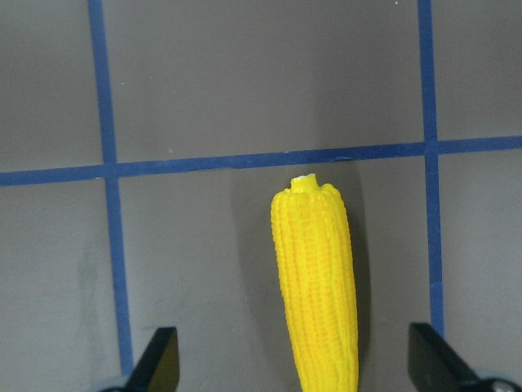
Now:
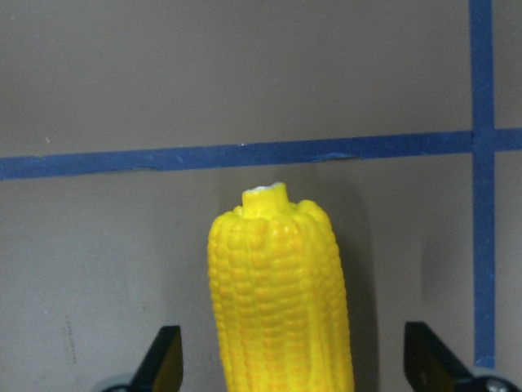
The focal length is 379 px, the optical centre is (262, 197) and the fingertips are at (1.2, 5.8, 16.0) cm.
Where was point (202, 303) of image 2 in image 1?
[260, 250]
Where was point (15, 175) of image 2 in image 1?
[150, 172]
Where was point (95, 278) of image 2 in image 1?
[196, 237]
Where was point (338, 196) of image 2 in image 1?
[345, 182]
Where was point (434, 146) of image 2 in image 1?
[401, 152]
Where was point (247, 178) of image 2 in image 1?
[289, 172]
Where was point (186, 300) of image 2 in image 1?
[252, 248]
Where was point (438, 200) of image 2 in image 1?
[405, 185]
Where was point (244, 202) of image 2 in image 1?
[292, 184]
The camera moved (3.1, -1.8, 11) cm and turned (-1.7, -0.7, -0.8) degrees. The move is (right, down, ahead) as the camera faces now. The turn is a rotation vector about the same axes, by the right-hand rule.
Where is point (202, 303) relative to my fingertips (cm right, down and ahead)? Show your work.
Match in image 1: (260, 250)
Lens distortion: small
Corrected for the turn = (260, 250) rotated by (1.7, 0.7, 0.8) degrees = (264, 239)
Disparity in y = 239 - 303 = -64 px
Pixels from centre = 239 - 197 = 42 px
Depth = (focal length * move down - pixels from centre * move ahead) / disparity = (379 * (-1.8) - 42 * 11) / (-64) = (-682.2 - 462) / (-64) = -1144.2 / (-64) = 17.9 cm
Right of the camera = (x - centre x) * depth / focal length = (202 - 262) * 17.9 / 379 = -2.8 cm
Down from the camera = (y - centre y) * depth / focal length = (303 - 197) * 17.9 / 379 = 5.0 cm
From the fingertips = (right, down, depth) - fingertips = (-2.8, 5.0, 17.9) - (1.2, 5.8, 16.0) = (-4.0, -0.8, 1.9) cm
Between the fingers? no
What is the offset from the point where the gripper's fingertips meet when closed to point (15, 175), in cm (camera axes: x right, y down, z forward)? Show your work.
Match in image 1: (150, 172)
Lens distortion: small
Corrected for the turn = (150, 172) rotated by (1.7, 0.7, 0.8) degrees = (155, 159)
Disparity in x = 155 - 15 = 140 px
Pixels from centre = 155 - 262 = -107 px
Depth = (focal length * move right - pixels from centre * move ahead) / disparity = (379 * 3.1 - (-107) * 11) / 140 = (1174.9 - (-1177)) / 140 = 2351.9 / 140 = 16.8 cm
Right of the camera = (x - centre x) * depth / focal length = (15 - 262) * 16.8 / 379 = -10.9 cm
Down from the camera = (y - centre y) * depth / focal length = (175 - 197) * 16.8 / 379 = -1.0 cm
From the fingertips = (right, down, depth) - fingertips = (-10.9, -1.0, 16.8) - (1.2, 5.8, 16.0) = (-12.1, -6.8, 0.8) cm
Between the fingers? no
